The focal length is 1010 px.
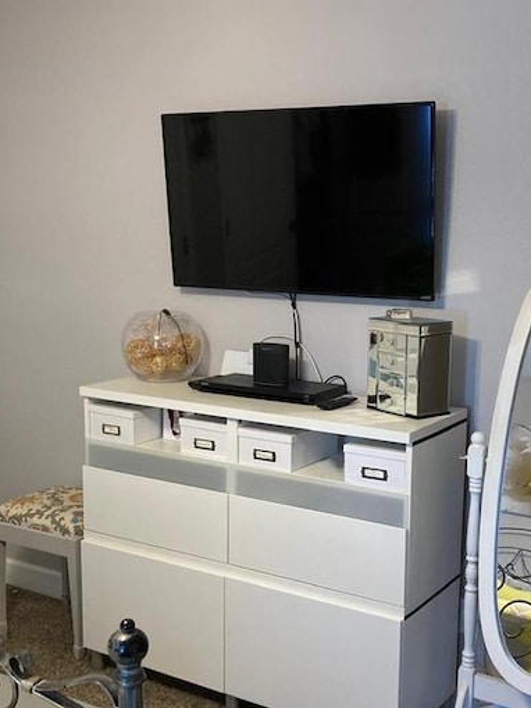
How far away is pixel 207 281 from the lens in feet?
11.5

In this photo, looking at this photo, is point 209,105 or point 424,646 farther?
point 209,105

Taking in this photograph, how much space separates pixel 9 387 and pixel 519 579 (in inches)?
91.3

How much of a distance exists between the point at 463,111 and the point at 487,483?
1094 millimetres

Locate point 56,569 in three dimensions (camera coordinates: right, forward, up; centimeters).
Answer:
(-86, 413, -88)

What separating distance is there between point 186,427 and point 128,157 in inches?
44.0

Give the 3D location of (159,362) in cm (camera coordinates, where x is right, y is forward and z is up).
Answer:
(-37, 349, -3)

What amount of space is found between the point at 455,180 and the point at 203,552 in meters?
1.39

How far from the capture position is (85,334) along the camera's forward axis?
396 cm

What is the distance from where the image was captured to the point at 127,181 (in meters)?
3.75

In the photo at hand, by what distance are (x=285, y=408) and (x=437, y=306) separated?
567mm

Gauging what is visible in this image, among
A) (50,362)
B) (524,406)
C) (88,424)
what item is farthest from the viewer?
(50,362)

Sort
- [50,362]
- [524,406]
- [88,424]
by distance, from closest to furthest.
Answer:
[524,406]
[88,424]
[50,362]

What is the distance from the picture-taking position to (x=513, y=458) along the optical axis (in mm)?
2847

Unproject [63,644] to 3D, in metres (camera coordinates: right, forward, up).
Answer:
(-0.75, 3.71, -1.07)

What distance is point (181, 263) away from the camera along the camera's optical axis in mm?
3555

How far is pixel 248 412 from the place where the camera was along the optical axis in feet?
10.0

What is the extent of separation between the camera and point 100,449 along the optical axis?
3393 mm

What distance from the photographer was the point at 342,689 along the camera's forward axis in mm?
2902

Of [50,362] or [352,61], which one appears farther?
[50,362]

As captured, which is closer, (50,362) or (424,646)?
(424,646)

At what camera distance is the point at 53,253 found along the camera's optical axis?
3997 millimetres

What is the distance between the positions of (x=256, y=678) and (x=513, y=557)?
0.88 metres
